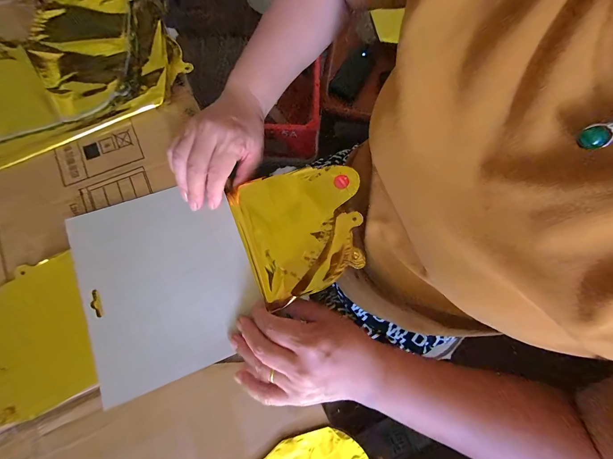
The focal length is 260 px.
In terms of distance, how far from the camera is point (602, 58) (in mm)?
116

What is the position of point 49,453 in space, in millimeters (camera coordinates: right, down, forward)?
(-235, 205, 238)

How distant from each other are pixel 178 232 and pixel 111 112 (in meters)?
0.166

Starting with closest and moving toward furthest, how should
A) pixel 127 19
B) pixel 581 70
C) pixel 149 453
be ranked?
1. pixel 581 70
2. pixel 149 453
3. pixel 127 19

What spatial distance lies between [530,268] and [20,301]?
43.9cm

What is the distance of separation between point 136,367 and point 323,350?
18.7 centimetres

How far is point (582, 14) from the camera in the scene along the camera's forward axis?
11.7cm

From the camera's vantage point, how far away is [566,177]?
13.1cm

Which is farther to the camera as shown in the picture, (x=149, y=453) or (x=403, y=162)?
(x=149, y=453)

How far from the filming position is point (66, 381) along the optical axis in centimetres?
25.2

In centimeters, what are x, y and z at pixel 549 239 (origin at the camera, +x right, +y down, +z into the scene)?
(13.1, 0.5, 14.0)

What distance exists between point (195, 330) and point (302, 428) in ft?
0.474

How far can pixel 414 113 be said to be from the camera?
18.4 centimetres

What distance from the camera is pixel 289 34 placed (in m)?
0.292

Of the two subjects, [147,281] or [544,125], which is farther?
[147,281]

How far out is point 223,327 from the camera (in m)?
0.283

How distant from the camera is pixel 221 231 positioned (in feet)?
0.982

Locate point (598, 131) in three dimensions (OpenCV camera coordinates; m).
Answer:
(0.133, -0.045, 0.119)

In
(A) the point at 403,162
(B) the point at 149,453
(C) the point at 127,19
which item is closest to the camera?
(A) the point at 403,162

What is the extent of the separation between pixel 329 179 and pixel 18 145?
14.19 inches

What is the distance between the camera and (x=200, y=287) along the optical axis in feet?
0.975

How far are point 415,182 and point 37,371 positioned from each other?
15.38 inches

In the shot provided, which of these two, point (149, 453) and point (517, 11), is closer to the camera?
point (517, 11)
